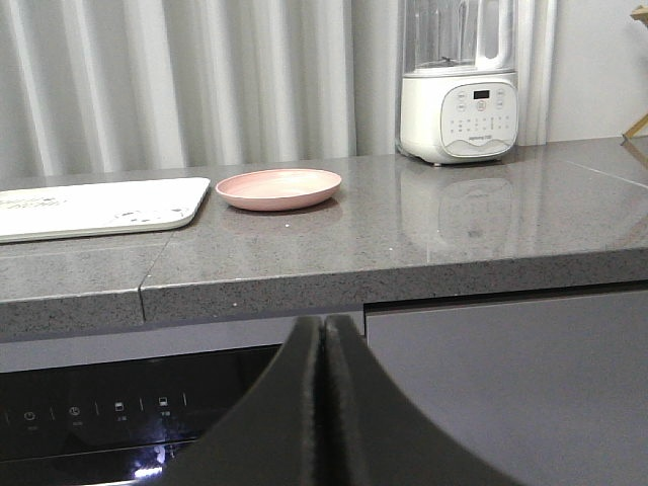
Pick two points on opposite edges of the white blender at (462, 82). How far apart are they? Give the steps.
Real span ≈ 21.0 cm
Edge pixels: (402, 82), (515, 82)
Apparent span = 515 - 402 = 113 px
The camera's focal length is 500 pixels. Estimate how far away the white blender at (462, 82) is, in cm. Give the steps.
Distance from the camera = focal length × real span / apparent span = 500 × 21.0 / 113 = 92.9 cm
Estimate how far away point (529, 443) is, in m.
0.63
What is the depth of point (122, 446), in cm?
57.7
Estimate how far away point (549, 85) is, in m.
1.11
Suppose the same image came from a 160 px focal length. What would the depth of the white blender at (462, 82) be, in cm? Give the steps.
Distance from the camera = focal length × real span / apparent span = 160 × 21.0 / 113 = 29.7 cm
